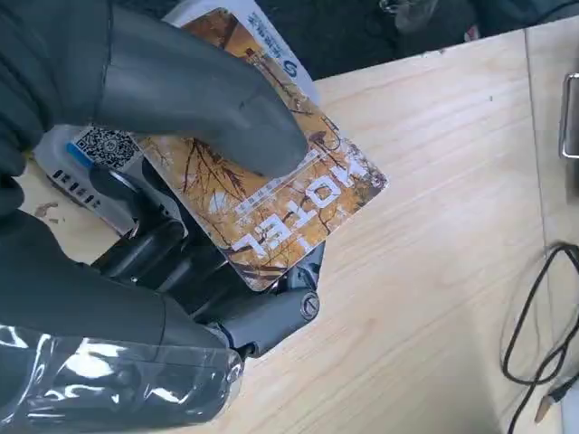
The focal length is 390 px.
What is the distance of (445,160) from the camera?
297 millimetres

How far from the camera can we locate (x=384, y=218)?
272 millimetres

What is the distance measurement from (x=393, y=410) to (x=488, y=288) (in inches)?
5.48

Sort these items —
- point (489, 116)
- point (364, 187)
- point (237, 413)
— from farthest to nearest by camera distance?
point (489, 116) > point (237, 413) > point (364, 187)

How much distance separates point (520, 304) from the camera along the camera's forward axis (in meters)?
0.382

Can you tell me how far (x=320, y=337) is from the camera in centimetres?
25.5

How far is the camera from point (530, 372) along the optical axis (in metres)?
0.407

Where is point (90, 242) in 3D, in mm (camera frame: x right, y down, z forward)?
(-95, 12, 185)

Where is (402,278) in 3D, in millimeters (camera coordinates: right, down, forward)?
(83, 46, 287)

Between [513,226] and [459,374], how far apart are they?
14.3 centimetres

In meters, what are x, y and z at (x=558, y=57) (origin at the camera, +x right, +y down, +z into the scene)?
(0.253, -0.150, 0.366)

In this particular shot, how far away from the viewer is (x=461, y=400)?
349mm

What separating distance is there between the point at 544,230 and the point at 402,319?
0.205 meters

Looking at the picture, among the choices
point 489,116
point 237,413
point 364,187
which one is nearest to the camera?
point 364,187

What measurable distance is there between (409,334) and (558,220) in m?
0.229

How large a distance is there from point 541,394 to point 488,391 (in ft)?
0.331

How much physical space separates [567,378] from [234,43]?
0.519 meters

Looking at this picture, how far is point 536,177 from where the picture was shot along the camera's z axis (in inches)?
14.56

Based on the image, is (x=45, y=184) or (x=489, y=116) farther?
(x=489, y=116)

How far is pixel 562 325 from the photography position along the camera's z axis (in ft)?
1.413

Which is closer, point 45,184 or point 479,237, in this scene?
point 45,184

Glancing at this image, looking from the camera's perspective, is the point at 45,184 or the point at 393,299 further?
the point at 393,299

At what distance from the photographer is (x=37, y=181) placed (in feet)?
0.563
